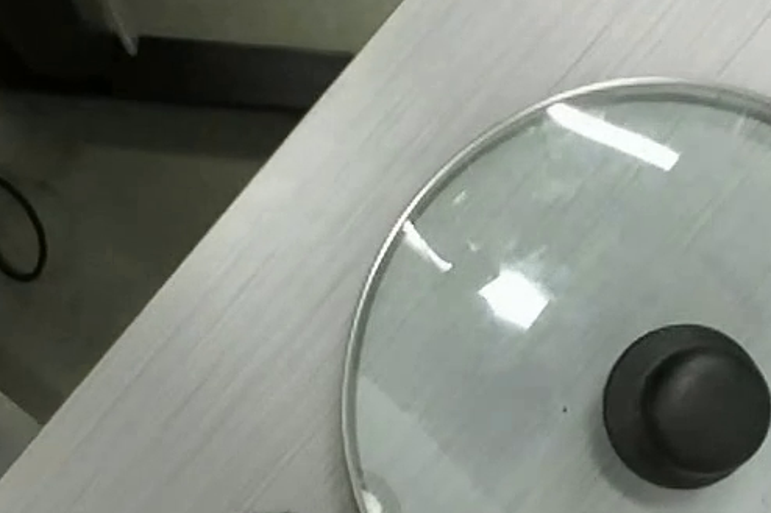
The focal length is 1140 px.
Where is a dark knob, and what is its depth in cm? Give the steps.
Pixel: (689, 410)
Opposite edges: (616, 451), (753, 360)
Span in the image = sqrt((753 - 616)^2 + (451 - 360)^2) = 164 px
Actual span: about 6.0 cm
Distance = focal length * actual span / span in the image = 1140 * 6.0 / 164 = 41.7 cm
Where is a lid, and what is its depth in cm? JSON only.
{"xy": [660, 356], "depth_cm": 42.2}
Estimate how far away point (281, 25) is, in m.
1.323
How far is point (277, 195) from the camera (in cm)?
44.0
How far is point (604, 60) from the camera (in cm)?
44.8
